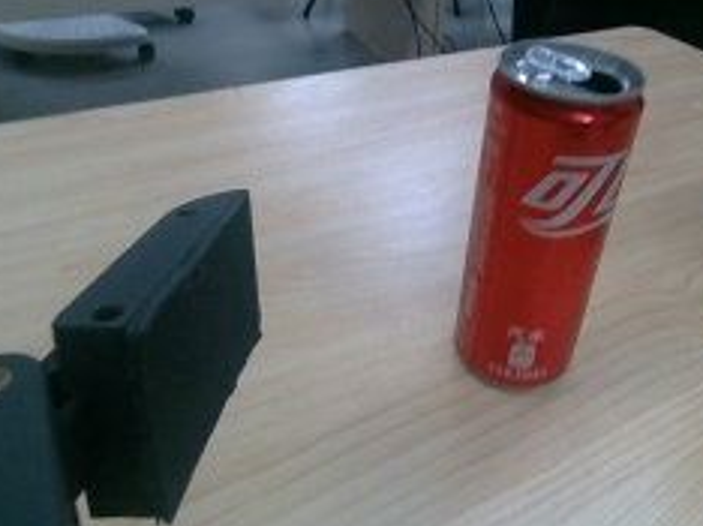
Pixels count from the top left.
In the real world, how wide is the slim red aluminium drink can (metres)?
Approx. 0.052 meters
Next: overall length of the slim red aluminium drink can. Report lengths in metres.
Approx. 0.148 meters
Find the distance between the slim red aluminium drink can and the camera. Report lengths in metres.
Approx. 0.242 meters
